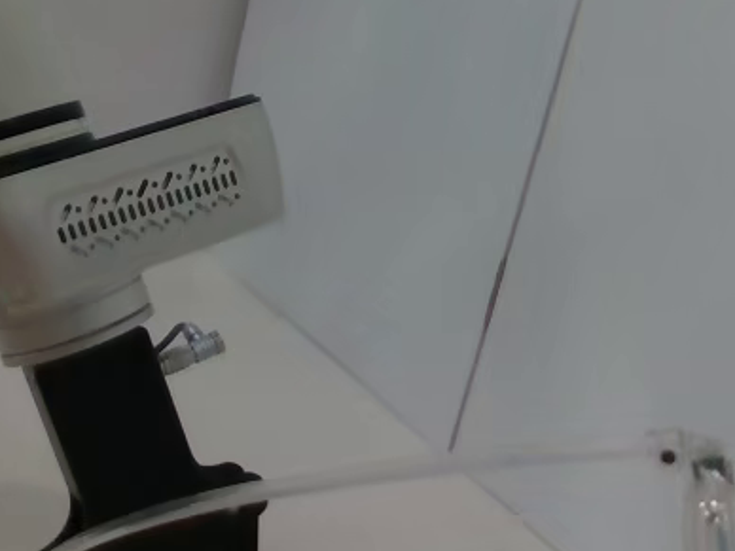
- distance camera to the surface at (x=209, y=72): 1027mm.
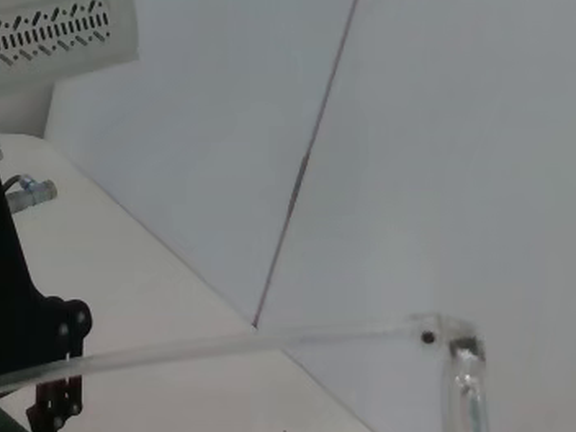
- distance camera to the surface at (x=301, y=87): 705mm.
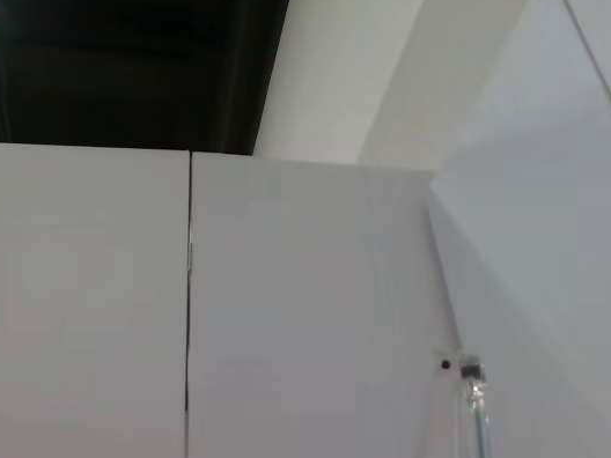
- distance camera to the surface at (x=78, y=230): 917mm.
